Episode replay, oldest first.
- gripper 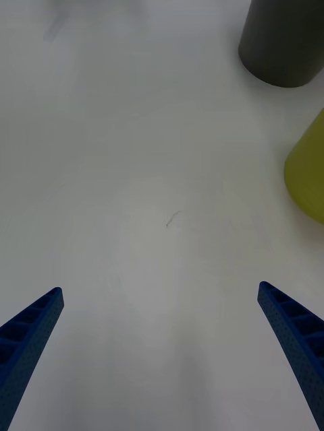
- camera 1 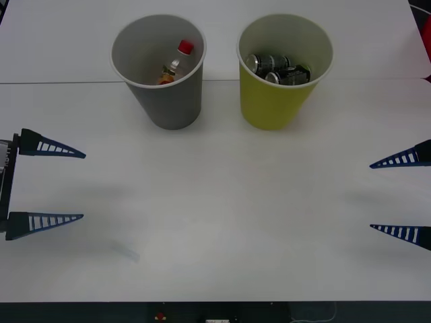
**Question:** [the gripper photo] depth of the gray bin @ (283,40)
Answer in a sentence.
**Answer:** It's roughly 41.4 centimetres from the lens.

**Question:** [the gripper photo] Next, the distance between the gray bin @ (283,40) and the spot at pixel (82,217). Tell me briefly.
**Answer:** Just about 41.5 centimetres.

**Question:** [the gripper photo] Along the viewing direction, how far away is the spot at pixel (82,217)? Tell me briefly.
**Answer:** 35.1 centimetres from the camera.

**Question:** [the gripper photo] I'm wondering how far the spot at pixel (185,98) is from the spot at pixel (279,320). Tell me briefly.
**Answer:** About 40.8 centimetres, straight-line.

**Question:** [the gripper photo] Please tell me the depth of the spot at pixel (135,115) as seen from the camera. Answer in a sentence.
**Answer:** The depth is 42.5 centimetres.

